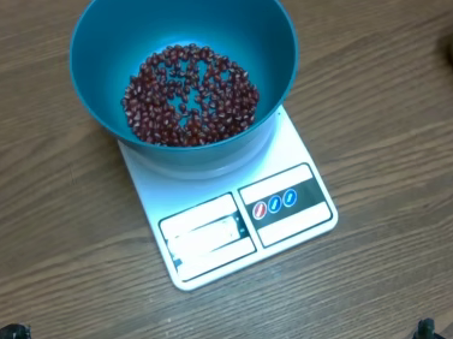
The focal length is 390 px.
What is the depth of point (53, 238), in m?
0.341
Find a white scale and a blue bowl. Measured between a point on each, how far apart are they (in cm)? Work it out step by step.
White scale: pixel (232, 213), depth ≈ 33.0 cm
Blue bowl: pixel (133, 23), depth ≈ 33.0 cm
Difference across the image ≈ 18.1 cm
Depth difference = 33.0 − 33.0 = 0.0 cm
Straight-line distance = √(difference across the image² + depth difference²) = √(18.1² + 0.0²) = 18.1 cm
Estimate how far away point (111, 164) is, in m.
0.365
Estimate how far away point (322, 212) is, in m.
0.335
